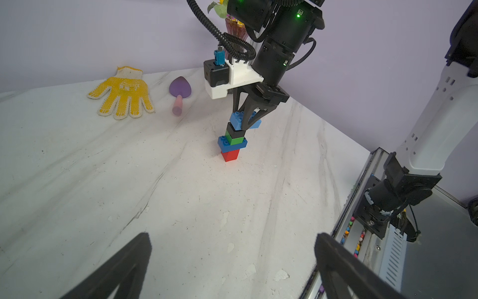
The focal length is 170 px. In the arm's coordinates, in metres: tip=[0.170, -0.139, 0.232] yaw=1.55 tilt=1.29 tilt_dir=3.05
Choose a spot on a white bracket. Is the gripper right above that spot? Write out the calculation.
White bracket: at (243, 76)
Going straight down, the gripper lands at: (199, 298)
Offset right in the image ≈ 0.012 m
Offset up in the image ≈ 0.235 m
Image right, in the arm's axes = (cos(yaw), sin(yaw)) = (cos(1.55), sin(1.55)) = (0.021, 1.000)
Image up, in the arm's axes = (-sin(yaw), cos(yaw)) = (-1.000, 0.021)
Move = offset right × image right + offset up × image up = 0.012 × (0.021, 1.000) + 0.235 × (-1.000, 0.021) = (-0.235, 0.017) m
Goal = tip + move = (0.170, -0.139) + (-0.235, 0.017) = (-0.065, -0.122) m
Length of the move = √((-0.235)² + 0.017²) = 0.236 m
Lined up (within 0.02 m)? 0.236 ≥ 0.02, so no
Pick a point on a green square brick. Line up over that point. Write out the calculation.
Green square brick: at (234, 141)
Going straight down, the gripper lands at: (199, 298)
Offset right in the image ≈ 0.033 m
Offset up in the image ≈ 0.249 m
Image right, in the arm's axes = (cos(yaw), sin(yaw)) = (cos(1.55), sin(1.55)) = (0.021, 1.000)
Image up, in the arm's axes = (-sin(yaw), cos(yaw)) = (-1.000, 0.021)
Move = offset right × image right + offset up × image up = 0.033 × (0.021, 1.000) + 0.249 × (-1.000, 0.021) = (-0.248, 0.038) m
Goal = tip + move = (0.170, -0.139) + (-0.248, 0.038) = (-0.078, -0.101) m
Length of the move = √((-0.248)² + 0.038²) = 0.251 m
Lined up to begin with (within 0.02 m)? 0.251 ≥ 0.02, so no
